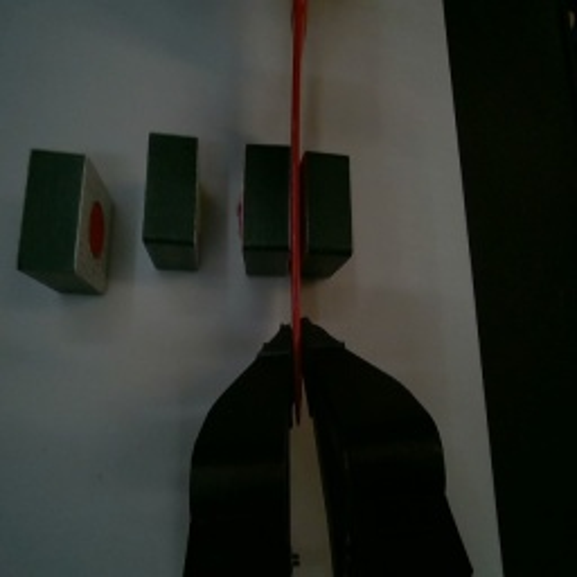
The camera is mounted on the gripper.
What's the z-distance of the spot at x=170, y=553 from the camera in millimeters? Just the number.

148

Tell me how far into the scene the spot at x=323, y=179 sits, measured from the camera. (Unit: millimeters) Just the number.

143

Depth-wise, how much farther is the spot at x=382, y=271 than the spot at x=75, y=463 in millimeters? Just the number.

36

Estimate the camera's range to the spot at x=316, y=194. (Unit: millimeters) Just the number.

141

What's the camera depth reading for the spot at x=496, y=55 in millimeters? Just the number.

214

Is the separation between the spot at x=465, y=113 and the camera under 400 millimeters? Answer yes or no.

Yes.

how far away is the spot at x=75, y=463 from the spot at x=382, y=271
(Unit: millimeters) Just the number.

157

